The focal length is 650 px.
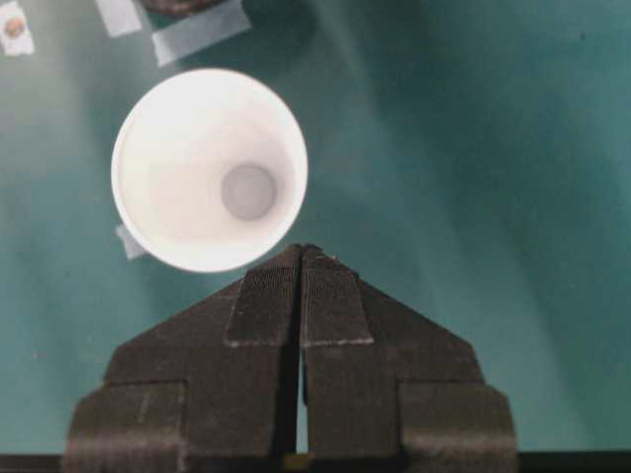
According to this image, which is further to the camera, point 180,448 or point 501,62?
point 501,62

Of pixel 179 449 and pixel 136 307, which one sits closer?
pixel 179 449

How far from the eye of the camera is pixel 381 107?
0.334 meters

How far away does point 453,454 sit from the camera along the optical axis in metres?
0.078

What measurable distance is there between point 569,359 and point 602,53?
0.516ft

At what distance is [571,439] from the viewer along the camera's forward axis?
32.5 cm

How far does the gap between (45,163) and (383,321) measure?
0.297 meters

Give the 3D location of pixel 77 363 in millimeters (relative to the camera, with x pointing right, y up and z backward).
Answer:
(-126, -67, -340)

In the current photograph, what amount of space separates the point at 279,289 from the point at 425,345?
1.43 inches

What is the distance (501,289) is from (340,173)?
101 millimetres

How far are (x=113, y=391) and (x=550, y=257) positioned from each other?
288 millimetres

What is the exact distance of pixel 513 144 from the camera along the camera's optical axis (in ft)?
1.082

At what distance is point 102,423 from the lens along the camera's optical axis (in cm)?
7.9

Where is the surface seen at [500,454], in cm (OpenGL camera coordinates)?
(2.2, -2.6, -7.8)

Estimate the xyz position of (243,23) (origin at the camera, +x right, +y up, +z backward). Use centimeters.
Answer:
(-3.8, 11.3, -34.2)

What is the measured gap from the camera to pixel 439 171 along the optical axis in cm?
33.1

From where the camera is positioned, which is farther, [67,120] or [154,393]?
[67,120]

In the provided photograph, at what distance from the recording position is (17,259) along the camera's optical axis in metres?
0.347

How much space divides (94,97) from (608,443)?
0.322 meters

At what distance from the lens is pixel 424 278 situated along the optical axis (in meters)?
0.329

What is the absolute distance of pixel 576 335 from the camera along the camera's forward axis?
32.7 centimetres
